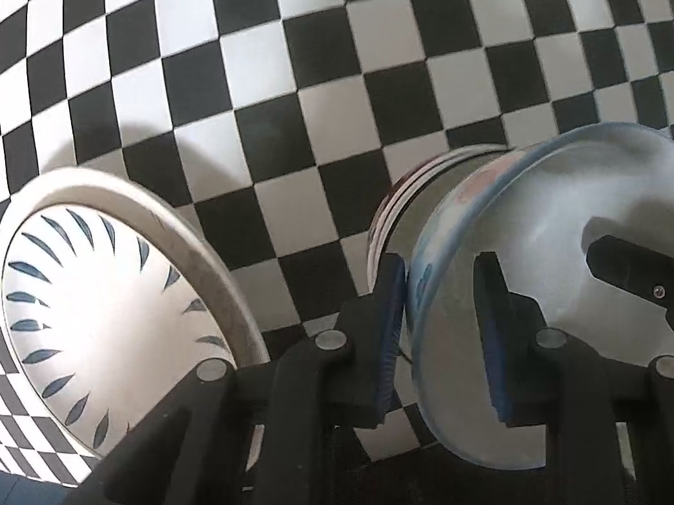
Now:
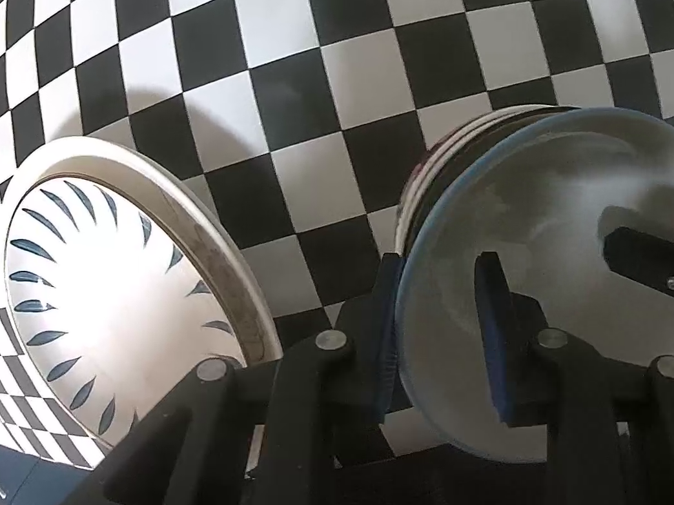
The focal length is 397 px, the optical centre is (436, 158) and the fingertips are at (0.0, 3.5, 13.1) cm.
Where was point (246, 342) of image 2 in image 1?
[237, 354]
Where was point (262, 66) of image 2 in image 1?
[246, 107]
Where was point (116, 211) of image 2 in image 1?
[114, 237]
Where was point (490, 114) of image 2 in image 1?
[452, 151]
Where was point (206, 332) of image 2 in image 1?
[198, 347]
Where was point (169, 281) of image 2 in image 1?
[165, 300]
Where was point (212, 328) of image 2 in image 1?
[205, 343]
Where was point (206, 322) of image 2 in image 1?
[200, 338]
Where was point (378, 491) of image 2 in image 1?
[360, 496]
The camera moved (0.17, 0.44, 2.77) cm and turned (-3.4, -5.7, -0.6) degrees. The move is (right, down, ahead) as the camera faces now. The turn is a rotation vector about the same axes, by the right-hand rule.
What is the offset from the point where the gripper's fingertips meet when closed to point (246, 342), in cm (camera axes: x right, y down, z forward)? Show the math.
Match in image 1: (237, 354)
Lens distortion: too large to triangulate
Depth by eye ≈ 14.2 cm
Right of the camera ≈ -8.1 cm
Down from the camera ≈ 7.8 cm
From the fingertips = (right, down, depth) − fingertips = (-8.1, 7.8, 14.2) − (0.0, 3.5, 13.1) = (-8.1, 4.3, 1.1) cm
Would the fingertips close on that exact spot? no
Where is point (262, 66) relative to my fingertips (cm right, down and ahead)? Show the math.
Match in image 1: (246, 107)
Lens distortion: too large to triangulate
Depth by eye ≈ 18.0 cm
Right of the camera ≈ -8.6 cm
Down from the camera ≈ -4.6 cm
From the fingertips = (right, down, depth) − fingertips = (-8.6, -4.6, 18.0) − (0.0, 3.5, 13.1) = (-8.6, -8.1, 4.9) cm
Would the fingertips close on that exact spot? no
